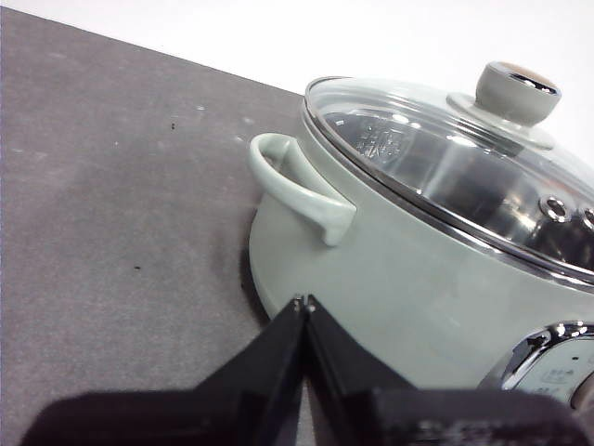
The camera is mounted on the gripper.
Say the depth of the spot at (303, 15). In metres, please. 0.702m.
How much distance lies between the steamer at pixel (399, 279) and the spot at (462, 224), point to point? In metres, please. 0.036m.
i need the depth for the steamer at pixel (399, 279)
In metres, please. 0.187m.
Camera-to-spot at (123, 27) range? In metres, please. 0.668m.
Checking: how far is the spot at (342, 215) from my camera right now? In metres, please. 0.189m.
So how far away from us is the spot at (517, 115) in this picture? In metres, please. 0.242m.
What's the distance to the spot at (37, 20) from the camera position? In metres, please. 0.608m.
